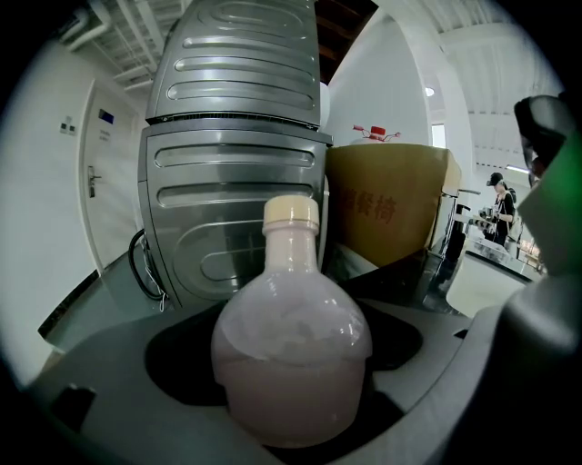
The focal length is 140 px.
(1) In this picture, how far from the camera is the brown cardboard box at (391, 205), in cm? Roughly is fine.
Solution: It's about 39 centimetres away.
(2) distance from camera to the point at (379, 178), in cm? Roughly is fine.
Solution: 41 centimetres.
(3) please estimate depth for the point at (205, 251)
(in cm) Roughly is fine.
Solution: Looks like 32 centimetres.
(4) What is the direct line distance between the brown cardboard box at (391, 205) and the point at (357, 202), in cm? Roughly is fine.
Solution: The distance is about 14 centimetres.
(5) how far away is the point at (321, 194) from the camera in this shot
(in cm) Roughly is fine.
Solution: 41 centimetres.
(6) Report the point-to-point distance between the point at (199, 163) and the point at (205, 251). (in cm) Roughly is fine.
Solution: Approximately 22 centimetres.
